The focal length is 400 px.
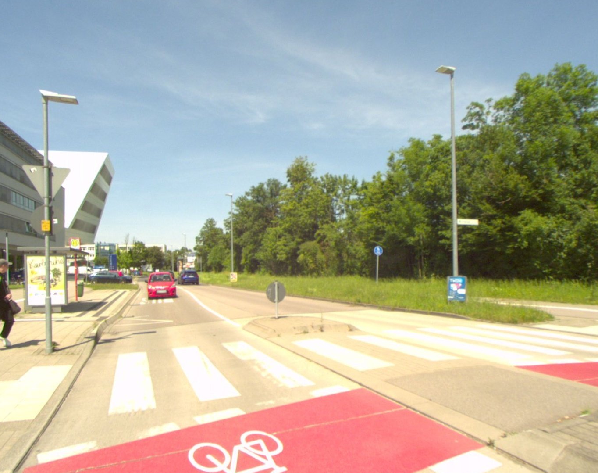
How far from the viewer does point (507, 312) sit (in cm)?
1161

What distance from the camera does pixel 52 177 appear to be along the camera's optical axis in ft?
25.4

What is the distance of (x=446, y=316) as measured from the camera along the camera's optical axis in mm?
13481

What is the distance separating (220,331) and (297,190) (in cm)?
4532

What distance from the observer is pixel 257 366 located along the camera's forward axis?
21.9 feet

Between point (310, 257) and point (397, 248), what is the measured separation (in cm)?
1942

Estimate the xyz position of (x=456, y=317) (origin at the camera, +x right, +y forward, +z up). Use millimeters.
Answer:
(5099, 12954, -2669)

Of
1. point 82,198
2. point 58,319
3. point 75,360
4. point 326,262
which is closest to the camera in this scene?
point 75,360

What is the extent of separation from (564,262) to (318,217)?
1263 inches

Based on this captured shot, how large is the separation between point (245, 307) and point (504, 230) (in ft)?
50.2

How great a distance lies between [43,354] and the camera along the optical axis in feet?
23.9

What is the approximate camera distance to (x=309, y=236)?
5036 centimetres

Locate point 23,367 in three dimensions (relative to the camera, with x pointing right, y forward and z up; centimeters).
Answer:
(-500, 686, -237)

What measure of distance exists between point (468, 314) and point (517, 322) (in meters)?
1.49

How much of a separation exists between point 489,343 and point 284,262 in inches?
1975

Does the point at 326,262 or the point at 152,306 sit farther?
the point at 326,262

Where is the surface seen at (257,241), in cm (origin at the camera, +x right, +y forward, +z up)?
(-752, 7198, -121)

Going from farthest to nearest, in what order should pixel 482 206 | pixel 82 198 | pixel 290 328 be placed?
pixel 82 198 → pixel 482 206 → pixel 290 328

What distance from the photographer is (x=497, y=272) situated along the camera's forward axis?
2595 centimetres

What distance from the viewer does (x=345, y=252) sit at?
4082 centimetres

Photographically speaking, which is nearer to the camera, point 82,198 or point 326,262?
point 326,262

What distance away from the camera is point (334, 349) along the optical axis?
780cm

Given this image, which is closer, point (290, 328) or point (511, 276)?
point (290, 328)
